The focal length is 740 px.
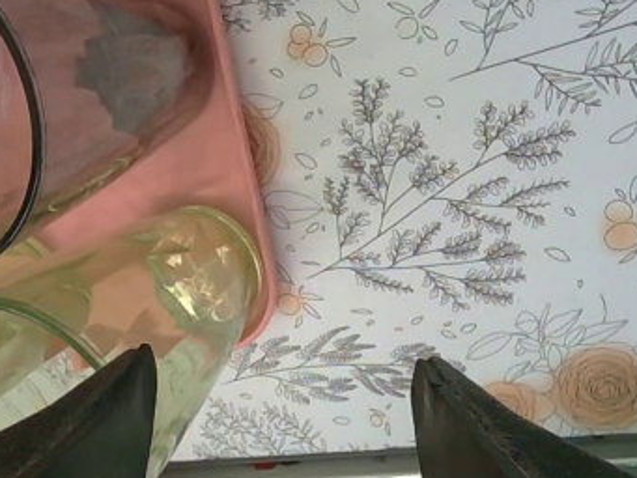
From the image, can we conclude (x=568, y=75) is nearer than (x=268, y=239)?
Yes

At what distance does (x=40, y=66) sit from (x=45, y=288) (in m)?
0.062

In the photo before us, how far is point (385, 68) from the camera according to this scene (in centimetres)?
28.6

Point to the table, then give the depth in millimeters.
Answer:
[587,111], 272 millimeters

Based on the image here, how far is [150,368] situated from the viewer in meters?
0.142

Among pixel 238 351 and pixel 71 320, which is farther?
pixel 238 351

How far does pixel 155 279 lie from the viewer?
236mm

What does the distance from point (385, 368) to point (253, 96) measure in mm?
131

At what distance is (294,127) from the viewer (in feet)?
0.991

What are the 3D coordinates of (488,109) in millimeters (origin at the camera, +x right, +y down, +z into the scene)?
(64, -48, 281)

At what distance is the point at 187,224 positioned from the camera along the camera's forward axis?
0.285 meters

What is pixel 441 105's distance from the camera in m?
0.285

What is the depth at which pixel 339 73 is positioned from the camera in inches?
11.44

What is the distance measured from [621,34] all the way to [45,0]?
0.190 metres

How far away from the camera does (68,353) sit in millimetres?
192

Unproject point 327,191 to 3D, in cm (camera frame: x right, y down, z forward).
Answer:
(0.4, -1.9, 30.7)

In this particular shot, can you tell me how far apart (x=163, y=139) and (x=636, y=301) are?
0.191 metres

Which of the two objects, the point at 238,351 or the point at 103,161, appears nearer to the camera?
the point at 103,161
